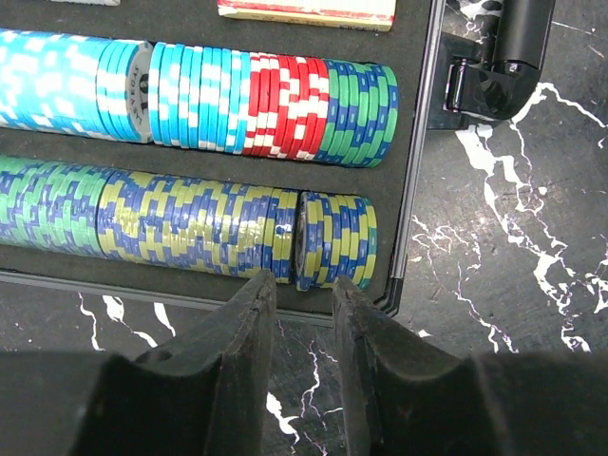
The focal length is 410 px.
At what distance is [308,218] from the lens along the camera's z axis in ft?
0.516

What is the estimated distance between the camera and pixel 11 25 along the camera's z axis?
0.166 meters

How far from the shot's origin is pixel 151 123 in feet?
0.513

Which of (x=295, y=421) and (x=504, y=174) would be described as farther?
(x=295, y=421)

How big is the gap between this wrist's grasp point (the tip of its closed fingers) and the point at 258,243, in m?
0.022

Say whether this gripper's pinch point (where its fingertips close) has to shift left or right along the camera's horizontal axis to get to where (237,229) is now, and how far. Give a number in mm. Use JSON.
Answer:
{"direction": "left", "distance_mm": 24}

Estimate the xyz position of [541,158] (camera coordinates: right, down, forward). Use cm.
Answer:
(12.1, -3.6, 20.6)

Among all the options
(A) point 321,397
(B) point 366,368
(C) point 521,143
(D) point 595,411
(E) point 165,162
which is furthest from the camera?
(A) point 321,397

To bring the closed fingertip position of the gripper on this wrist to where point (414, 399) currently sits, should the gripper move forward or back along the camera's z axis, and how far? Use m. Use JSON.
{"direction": "back", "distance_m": 0.103}

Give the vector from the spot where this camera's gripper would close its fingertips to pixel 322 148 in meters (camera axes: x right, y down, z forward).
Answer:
(0.008, -0.049, 0.006)

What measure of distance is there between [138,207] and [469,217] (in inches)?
6.33

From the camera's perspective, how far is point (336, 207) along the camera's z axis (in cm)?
16.0

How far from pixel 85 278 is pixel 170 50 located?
0.106 m

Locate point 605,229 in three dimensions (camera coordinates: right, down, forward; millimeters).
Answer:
(157, 1, 209)

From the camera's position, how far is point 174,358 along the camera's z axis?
0.072 m

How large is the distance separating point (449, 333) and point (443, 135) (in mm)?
108

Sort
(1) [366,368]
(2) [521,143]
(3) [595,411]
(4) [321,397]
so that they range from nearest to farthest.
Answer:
1. (3) [595,411]
2. (1) [366,368]
3. (2) [521,143]
4. (4) [321,397]

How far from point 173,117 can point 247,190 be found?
38 millimetres

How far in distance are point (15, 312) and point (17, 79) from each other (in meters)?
0.156

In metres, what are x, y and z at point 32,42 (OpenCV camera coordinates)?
(-0.102, -0.070, 0.154)

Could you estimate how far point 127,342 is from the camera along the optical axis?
243mm

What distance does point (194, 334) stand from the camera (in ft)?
0.288

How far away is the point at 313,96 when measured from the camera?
147 mm

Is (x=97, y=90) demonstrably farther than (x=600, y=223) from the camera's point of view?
No

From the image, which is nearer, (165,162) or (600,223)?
(165,162)

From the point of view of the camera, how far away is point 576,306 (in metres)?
0.217

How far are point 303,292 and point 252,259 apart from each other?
3.0 centimetres
